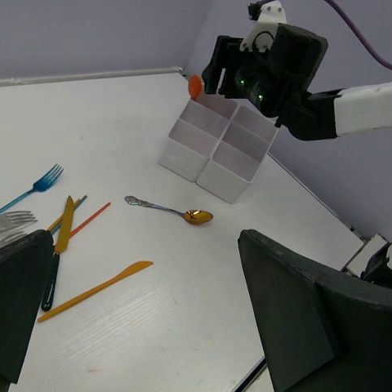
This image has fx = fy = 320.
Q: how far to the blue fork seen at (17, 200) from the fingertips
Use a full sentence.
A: From the fingertips, the distance to the blue fork seen at (17, 200) comes to 406 mm.
